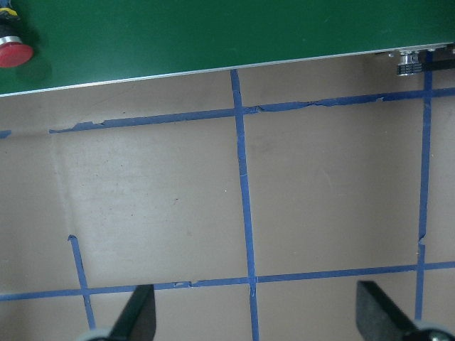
* **the red button located at (15, 53) left-right offset from the gripper axis:** left by 225 millimetres
* **required vertical gripper shift to the red button located at (15, 53), wrist frame:** up by 155 millimetres
* **the red button located at (15, 53) distance from lens:** 327 millimetres
